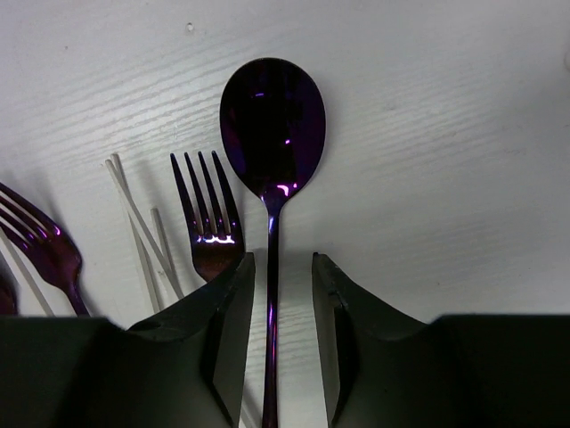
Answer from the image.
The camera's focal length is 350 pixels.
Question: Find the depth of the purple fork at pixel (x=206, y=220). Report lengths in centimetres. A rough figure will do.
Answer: 15 centimetres.

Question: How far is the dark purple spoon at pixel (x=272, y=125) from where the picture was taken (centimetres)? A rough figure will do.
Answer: 12 centimetres.

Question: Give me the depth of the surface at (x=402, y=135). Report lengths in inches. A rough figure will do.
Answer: 5 inches.

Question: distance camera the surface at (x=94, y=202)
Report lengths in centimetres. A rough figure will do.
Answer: 15 centimetres.

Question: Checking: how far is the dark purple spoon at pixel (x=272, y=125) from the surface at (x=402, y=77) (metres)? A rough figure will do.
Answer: 0.05 metres.

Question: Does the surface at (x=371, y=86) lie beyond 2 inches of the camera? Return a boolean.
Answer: True

